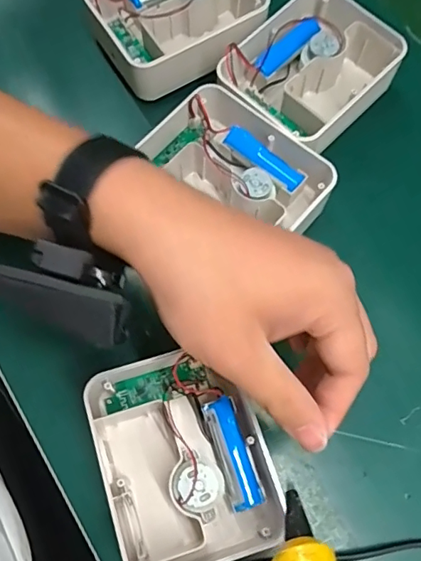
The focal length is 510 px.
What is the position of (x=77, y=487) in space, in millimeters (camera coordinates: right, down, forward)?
(-94, 145, 347)

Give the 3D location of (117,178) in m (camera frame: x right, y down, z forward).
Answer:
(-0.041, -0.045, 0.231)

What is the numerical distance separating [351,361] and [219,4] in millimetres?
343

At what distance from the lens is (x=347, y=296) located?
23.1 cm

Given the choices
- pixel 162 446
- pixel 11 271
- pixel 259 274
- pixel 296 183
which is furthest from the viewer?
pixel 296 183

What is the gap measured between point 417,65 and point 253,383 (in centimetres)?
35.6

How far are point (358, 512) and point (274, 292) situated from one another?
19.2 centimetres

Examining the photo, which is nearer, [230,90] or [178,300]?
[178,300]

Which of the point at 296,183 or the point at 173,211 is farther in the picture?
the point at 296,183

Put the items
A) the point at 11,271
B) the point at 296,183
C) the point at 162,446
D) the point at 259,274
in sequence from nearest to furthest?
the point at 259,274 → the point at 11,271 → the point at 162,446 → the point at 296,183

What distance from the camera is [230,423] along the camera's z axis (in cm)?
31.7

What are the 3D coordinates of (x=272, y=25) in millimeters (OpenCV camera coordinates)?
(49, -200, 417)

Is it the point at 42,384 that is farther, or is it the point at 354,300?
the point at 42,384

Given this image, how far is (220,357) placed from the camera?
234mm

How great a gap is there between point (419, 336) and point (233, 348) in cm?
19.2

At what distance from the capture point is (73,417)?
0.354 m

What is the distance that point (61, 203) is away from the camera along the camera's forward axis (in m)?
0.228

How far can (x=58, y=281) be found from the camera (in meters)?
0.242

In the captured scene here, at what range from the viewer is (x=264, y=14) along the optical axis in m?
0.417

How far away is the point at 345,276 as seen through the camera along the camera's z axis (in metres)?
0.233

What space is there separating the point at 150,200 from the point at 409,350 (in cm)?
23.1

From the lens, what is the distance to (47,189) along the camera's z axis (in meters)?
0.232

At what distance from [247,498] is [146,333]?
0.134 m
